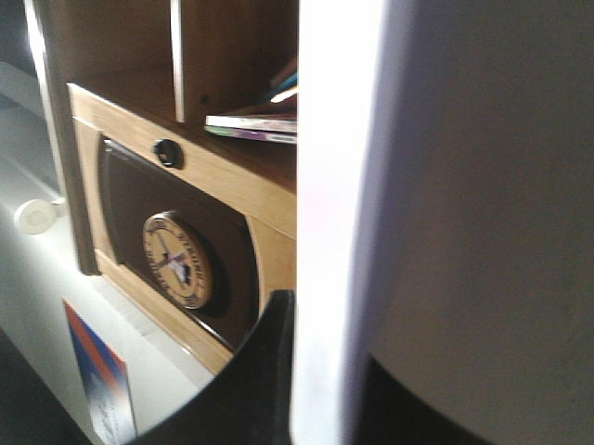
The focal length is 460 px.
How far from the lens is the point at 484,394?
0.316 meters

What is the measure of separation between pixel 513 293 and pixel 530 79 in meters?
0.132

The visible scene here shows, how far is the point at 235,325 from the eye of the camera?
26.86 inches

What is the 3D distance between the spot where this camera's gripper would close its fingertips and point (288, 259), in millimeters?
400

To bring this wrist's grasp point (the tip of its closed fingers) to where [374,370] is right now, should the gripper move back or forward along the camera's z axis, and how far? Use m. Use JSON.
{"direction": "back", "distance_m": 0.042}

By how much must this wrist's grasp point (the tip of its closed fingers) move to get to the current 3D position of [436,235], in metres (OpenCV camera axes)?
(0.073, -0.016, 0.120)

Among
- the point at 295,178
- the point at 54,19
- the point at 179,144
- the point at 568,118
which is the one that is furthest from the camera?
the point at 54,19

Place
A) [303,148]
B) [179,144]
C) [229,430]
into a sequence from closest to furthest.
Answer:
1. [229,430]
2. [303,148]
3. [179,144]

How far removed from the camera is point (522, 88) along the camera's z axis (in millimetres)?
226

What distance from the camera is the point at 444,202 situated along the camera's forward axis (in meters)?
0.241

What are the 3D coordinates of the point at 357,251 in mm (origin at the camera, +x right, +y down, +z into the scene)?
(11, 8, 81)

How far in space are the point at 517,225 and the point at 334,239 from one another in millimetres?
214

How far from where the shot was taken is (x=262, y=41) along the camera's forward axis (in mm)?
681

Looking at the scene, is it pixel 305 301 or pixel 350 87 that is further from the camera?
pixel 305 301

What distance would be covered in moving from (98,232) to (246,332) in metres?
0.412

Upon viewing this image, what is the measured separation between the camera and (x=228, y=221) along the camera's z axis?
1.968 feet

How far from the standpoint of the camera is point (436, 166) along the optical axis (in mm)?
231

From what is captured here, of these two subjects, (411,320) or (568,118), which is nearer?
(568,118)

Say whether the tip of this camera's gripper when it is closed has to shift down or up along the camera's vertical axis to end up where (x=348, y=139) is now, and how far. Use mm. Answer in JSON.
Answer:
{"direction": "up", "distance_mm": 42}

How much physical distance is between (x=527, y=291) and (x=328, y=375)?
250mm

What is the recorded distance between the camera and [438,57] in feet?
0.581

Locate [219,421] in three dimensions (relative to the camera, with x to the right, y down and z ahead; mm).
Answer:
(-11, 29, 63)

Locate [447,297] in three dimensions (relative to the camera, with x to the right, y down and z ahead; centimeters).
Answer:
(8.8, 5.2, 27.0)

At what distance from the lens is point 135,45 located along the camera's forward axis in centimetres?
81.7

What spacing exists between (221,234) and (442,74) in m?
0.469

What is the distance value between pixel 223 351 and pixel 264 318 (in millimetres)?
680

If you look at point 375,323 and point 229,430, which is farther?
point 375,323
